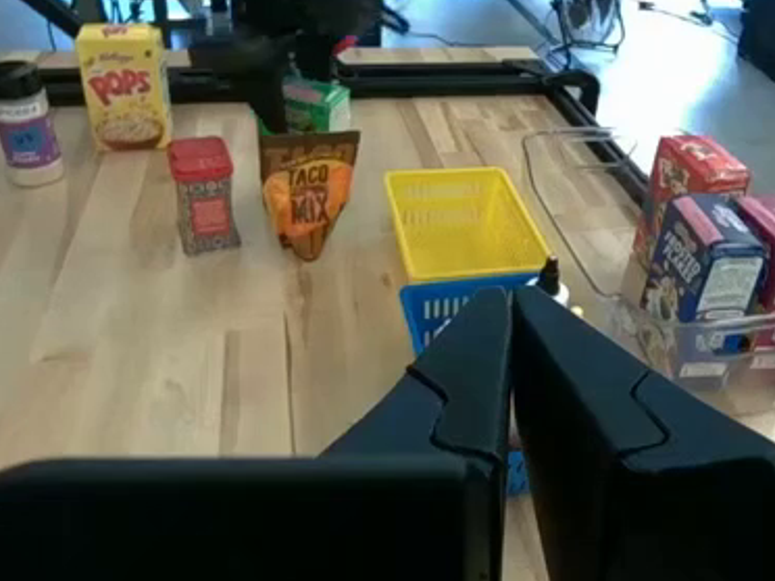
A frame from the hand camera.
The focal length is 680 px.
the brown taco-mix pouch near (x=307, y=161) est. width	6.9 cm.
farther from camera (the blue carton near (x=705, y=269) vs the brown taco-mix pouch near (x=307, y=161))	The brown taco-mix pouch.
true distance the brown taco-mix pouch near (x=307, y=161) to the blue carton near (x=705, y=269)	31.0 cm.
